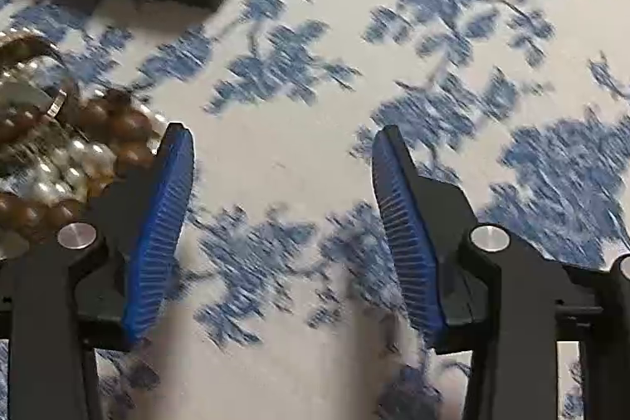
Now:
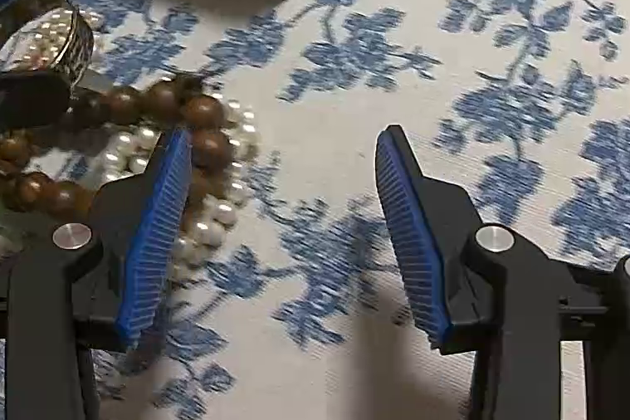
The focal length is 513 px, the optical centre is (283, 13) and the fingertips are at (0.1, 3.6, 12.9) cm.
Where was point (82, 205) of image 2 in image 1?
[20, 214]
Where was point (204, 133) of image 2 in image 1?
[129, 146]
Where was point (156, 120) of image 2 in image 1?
[89, 133]
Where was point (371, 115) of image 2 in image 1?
[291, 126]
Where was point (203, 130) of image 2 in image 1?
[129, 143]
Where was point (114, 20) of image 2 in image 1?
[55, 37]
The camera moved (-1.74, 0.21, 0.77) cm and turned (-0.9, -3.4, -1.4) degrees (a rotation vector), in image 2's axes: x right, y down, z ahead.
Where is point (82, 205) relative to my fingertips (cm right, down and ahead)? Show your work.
In image 1: (20, 214)
Lens distortion: too large to triangulate
Depth ≈ 13.7 cm
Right of the camera ≈ -6.0 cm
Down from the camera ≈ 5.7 cm
Offset = (right, down, depth) - fingertips = (-6.0, 5.7, 13.7) - (0.1, 3.6, 12.9) = (-6.1, 2.1, 0.8) cm
Between the fingers? no
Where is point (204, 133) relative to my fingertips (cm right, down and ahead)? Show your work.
In image 1: (129, 146)
Lens distortion: too large to triangulate
Depth ≈ 14.3 cm
Right of the camera = (x - centre x) * depth / focal length = (204 - 283) * 14.3 / 513 = -2.2 cm
Down from the camera = (y - centre y) * depth / focal length = (133 - 13) * 14.3 / 513 = 3.3 cm
Offset = (right, down, depth) - fingertips = (-2.2, 3.3, 14.3) - (0.1, 3.6, 12.9) = (-2.3, -0.3, 1.4) cm
Between the fingers? maybe
